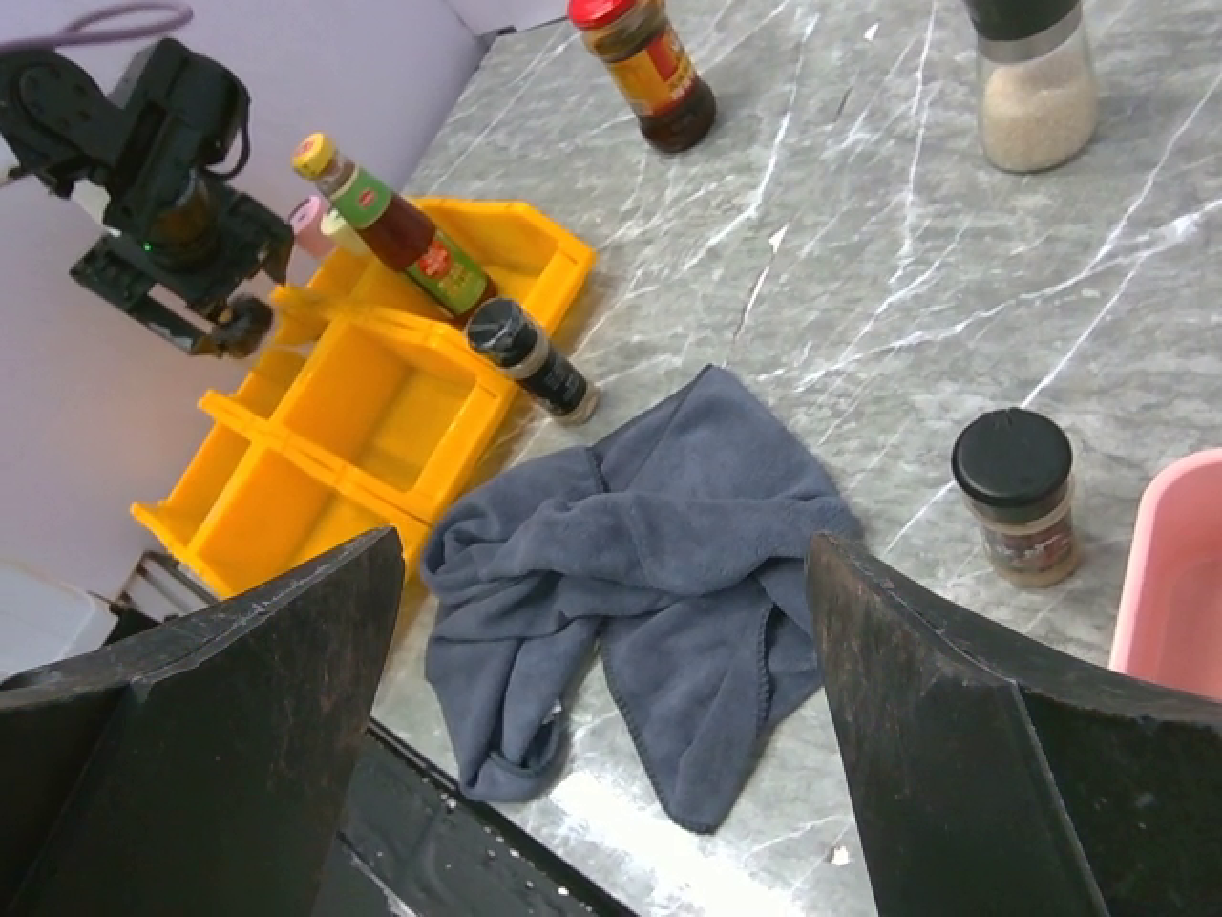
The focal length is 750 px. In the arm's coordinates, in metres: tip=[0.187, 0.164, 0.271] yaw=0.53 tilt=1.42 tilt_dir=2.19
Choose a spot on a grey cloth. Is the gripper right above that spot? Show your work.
Grey cloth: at (646, 545)
Spot straight below the gripper: (910, 738)
Offset right in the picture: about -0.117 m
Offset up in the picture: about 0.108 m
Picture right, in the arm's axes = (cos(yaw), sin(yaw)) = (cos(0.53), sin(0.53)) = (0.863, 0.506)
Picture up, in the arm's axes = (-sin(yaw), cos(yaw)) = (-0.506, 0.863)
Move = offset right * picture right + offset up * picture up = -0.117 * (0.863, 0.506) + 0.108 * (-0.506, 0.863) = (-0.156, 0.034) m
Target = tip + move = (0.187, 0.164) + (-0.156, 0.034) = (0.031, 0.198) m
Length of the move = sqrt((-0.156)^2 + 0.034^2) = 0.160 m
Lined up (within 0.02 m)? 0.160 >= 0.02, so no
